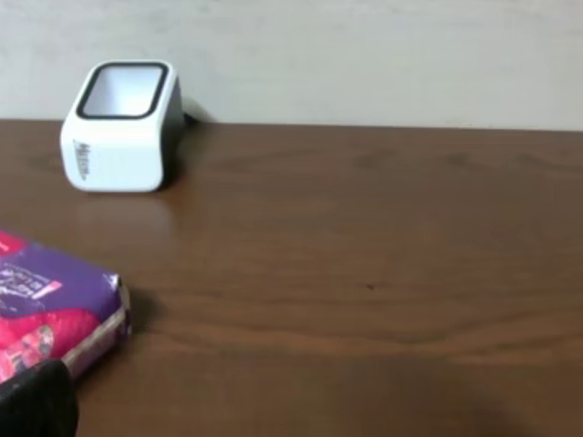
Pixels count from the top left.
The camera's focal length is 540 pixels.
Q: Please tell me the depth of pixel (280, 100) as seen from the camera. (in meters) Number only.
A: 0.608
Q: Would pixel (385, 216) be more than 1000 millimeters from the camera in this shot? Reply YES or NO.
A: NO
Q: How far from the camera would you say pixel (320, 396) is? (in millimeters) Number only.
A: 299
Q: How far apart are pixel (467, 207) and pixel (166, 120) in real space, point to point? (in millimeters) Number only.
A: 279
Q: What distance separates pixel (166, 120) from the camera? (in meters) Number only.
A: 0.491
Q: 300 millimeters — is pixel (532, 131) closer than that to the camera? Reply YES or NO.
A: NO
